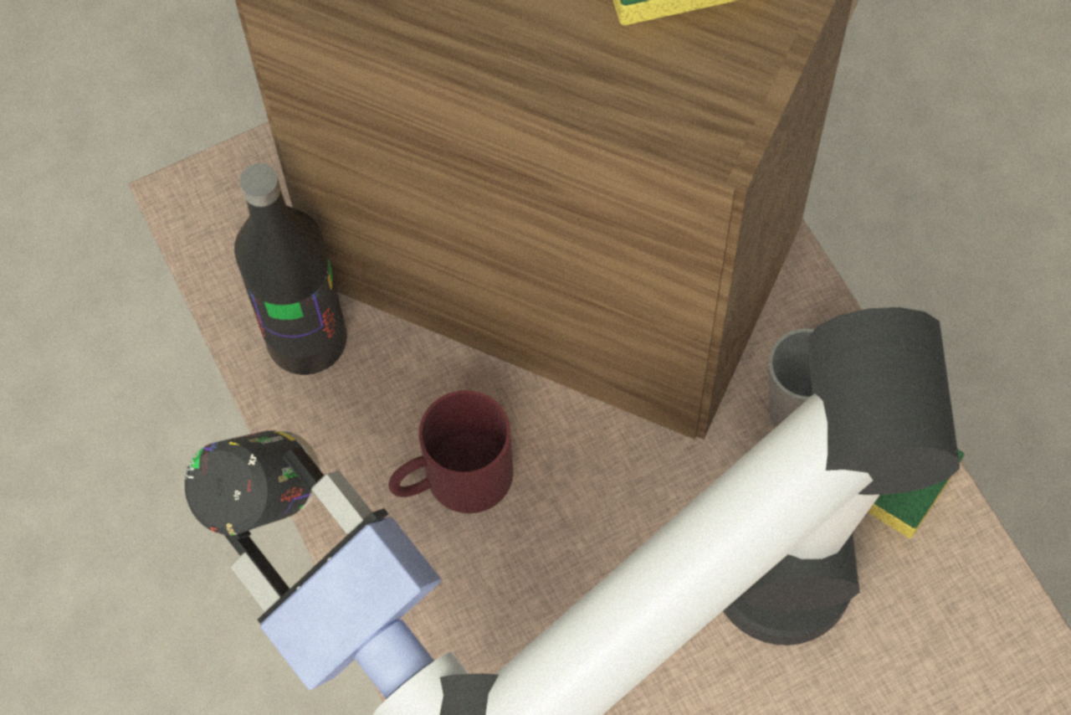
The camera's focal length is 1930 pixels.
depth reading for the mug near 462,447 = 5.7ft
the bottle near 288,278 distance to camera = 5.3ft
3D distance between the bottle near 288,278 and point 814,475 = 1.7ft
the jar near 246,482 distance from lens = 4.5ft
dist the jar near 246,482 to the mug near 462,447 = 1.3ft
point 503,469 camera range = 5.5ft
